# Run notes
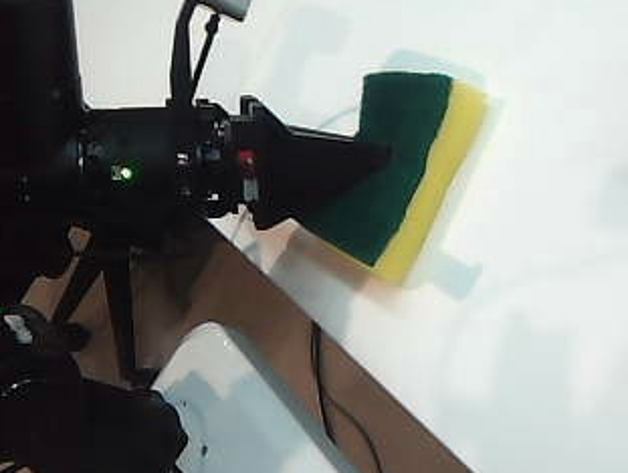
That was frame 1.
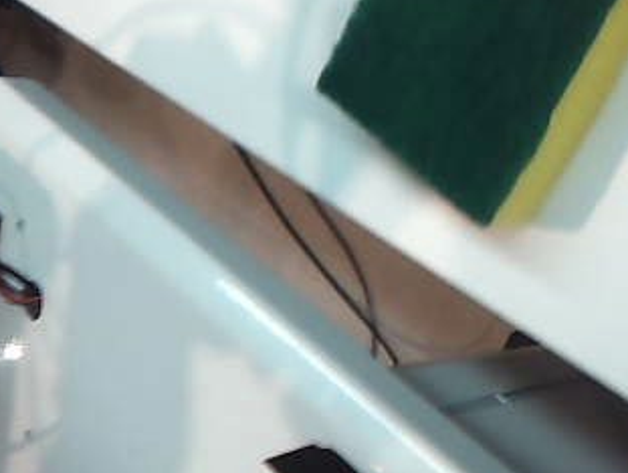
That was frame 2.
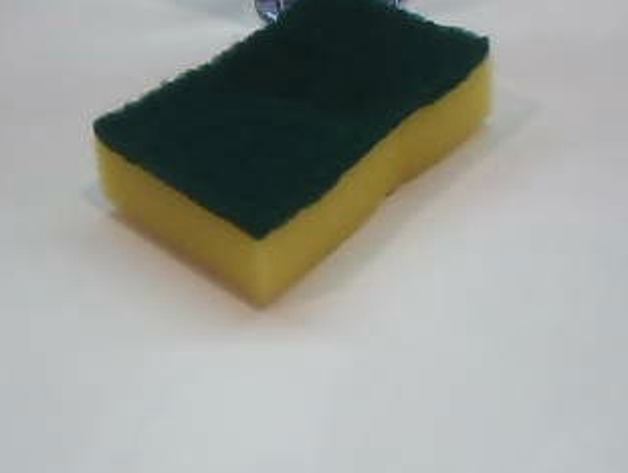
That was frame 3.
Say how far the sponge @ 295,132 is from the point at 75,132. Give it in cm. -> about 9.4 centimetres
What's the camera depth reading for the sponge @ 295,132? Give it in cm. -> about 25.7 centimetres
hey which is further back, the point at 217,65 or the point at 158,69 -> the point at 158,69
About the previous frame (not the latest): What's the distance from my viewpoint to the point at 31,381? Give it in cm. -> about 46.1 centimetres
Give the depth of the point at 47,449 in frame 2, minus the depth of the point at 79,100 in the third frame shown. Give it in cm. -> 12.9 centimetres
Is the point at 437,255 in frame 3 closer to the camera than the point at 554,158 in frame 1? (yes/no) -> yes
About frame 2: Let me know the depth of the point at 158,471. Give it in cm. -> about 39.4 centimetres
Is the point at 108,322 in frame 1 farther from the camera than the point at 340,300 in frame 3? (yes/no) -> yes
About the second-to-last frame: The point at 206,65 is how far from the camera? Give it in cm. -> about 34.9 centimetres
